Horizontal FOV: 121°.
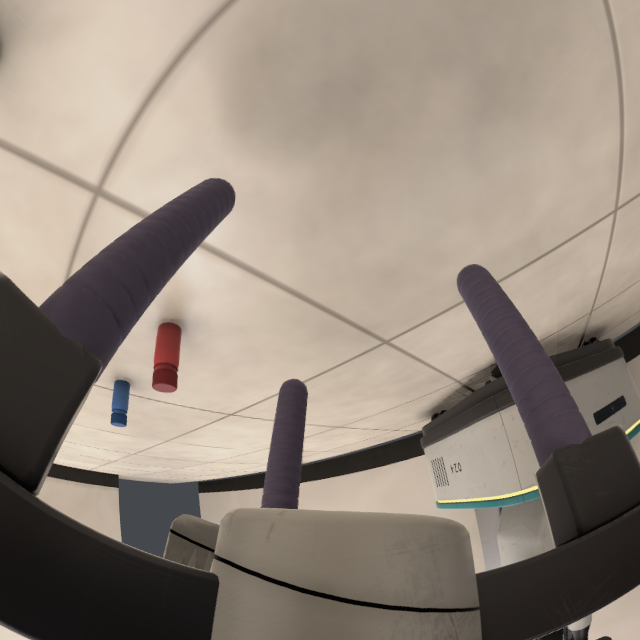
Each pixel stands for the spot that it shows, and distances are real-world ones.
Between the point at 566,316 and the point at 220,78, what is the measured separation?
1.763 feet

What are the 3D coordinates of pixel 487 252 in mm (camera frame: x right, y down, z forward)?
(140, -56, 222)

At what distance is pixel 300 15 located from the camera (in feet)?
0.250

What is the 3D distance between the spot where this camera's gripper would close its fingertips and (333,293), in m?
0.100

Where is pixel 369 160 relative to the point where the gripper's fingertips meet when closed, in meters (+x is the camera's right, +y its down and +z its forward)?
(0.022, -0.072, 0.003)

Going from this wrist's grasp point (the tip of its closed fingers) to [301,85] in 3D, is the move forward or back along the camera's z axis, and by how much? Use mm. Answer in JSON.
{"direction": "back", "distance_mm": 36}

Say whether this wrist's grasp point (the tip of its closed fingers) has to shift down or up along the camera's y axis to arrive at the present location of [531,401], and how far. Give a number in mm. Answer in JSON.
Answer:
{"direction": "down", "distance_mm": 35}

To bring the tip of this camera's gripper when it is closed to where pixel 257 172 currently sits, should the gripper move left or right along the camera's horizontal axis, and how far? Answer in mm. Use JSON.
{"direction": "left", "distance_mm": 37}

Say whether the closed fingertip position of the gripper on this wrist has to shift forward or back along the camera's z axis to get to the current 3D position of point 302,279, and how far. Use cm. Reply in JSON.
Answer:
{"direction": "forward", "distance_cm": 7.9}

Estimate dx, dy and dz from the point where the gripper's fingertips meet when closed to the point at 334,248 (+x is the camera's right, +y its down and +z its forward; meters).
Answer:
(0.005, -0.036, 0.057)

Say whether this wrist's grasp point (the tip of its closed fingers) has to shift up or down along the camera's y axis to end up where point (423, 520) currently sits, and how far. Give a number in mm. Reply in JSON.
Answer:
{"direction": "down", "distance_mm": 43}

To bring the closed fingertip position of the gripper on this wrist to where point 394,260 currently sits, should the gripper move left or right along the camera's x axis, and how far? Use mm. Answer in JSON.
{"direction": "right", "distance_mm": 50}

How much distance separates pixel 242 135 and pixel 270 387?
12.82 inches

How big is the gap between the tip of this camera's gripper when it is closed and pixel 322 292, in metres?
0.096

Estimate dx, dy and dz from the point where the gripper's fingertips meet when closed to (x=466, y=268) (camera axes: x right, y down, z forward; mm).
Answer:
(59, -10, -20)

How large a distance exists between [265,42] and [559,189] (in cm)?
22.2

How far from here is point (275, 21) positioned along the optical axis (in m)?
0.077

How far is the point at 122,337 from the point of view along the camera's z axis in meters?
0.048

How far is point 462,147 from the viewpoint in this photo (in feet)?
0.455

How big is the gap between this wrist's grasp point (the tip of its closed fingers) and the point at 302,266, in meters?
0.073
